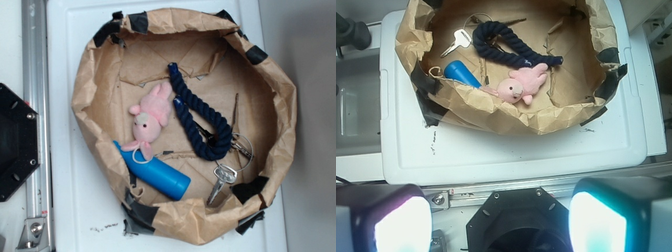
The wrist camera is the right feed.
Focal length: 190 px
Input: Between the paper basket at <493, 110> and the pink plush at <521, 84>, which is at greater depth?
1: the paper basket 2: the pink plush
Output: 2
Input: What's the depth to the surface at <389, 178>?
1: 512mm 2: 294mm 3: 97mm 4: 169mm
Output: 2
Input: Any idea how far the pink plush at <521, 84> is from the paper basket at <493, 110>?
1: 97mm 2: 199mm 3: 48mm 4: 23mm
Output: 1
Input: Quick sanity check: the surface at <478, 33> more than 600mm out from the camera?
1: Yes 2: No
Output: 2
Input: Estimate how far from the lens the surface at <559, 147> is.
1: 1106mm 2: 306mm 3: 721mm 4: 470mm
Output: 2
